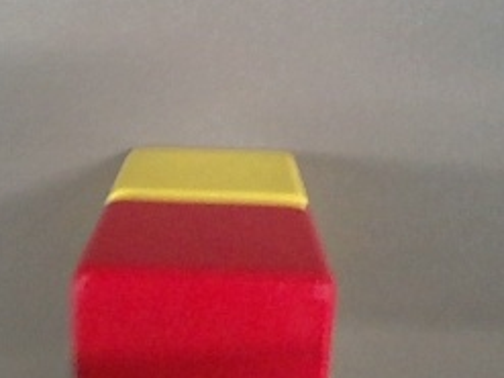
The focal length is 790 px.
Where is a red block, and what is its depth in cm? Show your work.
Pixel: (200, 350)
Edge pixels: (74, 339), (327, 354)
Size in pixels = √((327 − 74)² + (354 − 339)²) = 253 px
Actual size ≈ 5.0 cm
Distance from the camera = focal length × actual size ÷ size in pixels = 790 × 5.0 ÷ 253 = 15.6 cm
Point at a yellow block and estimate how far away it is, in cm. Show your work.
Pixel: (205, 178)
Edge pixels: (120, 174), (303, 180)
Size in pixels = √((303 − 120)² + (180 − 174)²) = 183 px
Actual size ≈ 5.0 cm
Distance from the camera = focal length × actual size ÷ size in pixels = 790 × 5.0 ÷ 183 = 21.6 cm
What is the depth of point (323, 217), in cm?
24.9
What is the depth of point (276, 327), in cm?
15.4
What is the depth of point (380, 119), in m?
0.240
